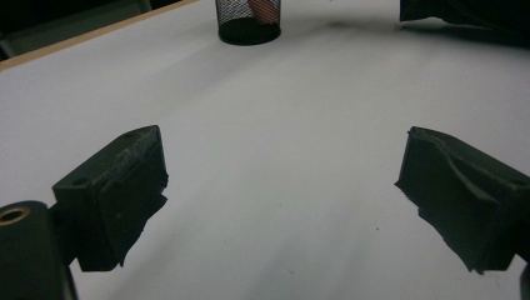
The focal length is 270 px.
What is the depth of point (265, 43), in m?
0.34
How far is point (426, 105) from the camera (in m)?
0.23
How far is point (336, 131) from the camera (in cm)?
21.1
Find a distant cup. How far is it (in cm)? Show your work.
Position in the image: (248, 21)
Opposite edges: (218, 23), (279, 23)
Size in pixels = 279 - 218 = 61 px
True size ≈ 7.9 cm
Depth = focal length · true size / size in pixels = 270 · 7.9 / 61 = 35.0 cm
